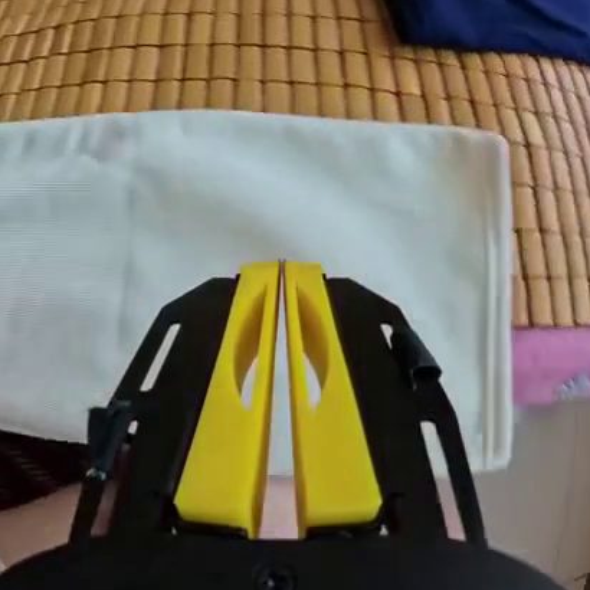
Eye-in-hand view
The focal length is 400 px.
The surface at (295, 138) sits 27.5cm from the camera.
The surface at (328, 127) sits 27.8cm from the camera.
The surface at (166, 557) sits 4.8cm from the camera.
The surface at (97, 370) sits 24.9cm from the camera.
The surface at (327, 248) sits 27.2cm from the camera.
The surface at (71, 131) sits 25.9cm from the camera.
